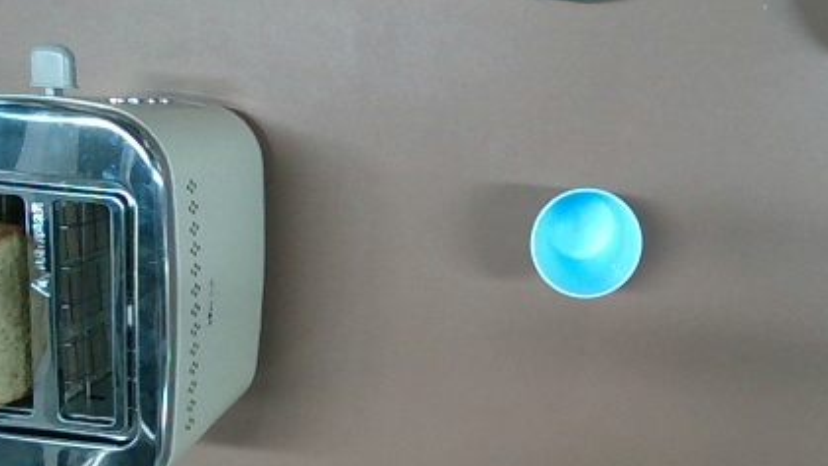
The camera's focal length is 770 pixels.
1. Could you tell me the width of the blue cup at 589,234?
My estimate is 8.3 centimeters.
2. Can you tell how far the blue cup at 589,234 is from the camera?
Maybe 60.5 centimeters.
